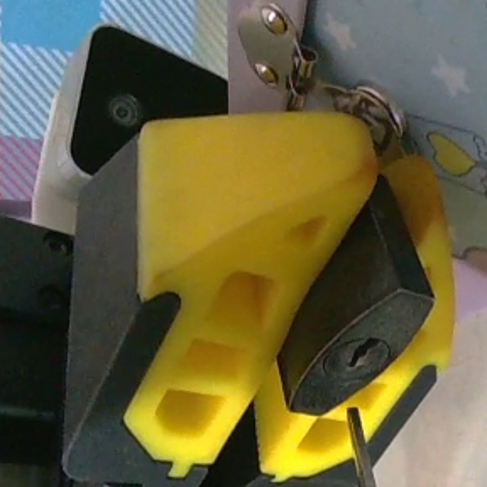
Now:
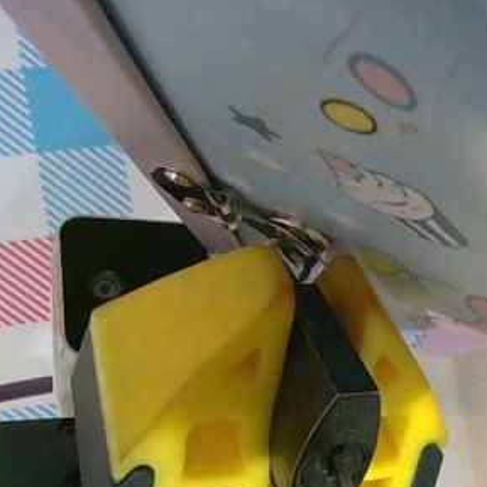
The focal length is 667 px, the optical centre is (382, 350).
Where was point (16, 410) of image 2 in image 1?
out of view
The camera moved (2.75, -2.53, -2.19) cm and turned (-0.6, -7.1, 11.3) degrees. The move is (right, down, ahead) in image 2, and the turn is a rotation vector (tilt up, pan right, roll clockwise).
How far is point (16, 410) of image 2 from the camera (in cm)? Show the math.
Same point in image 1: out of view, so can't triangulate
Depth ≈ 69.7 cm
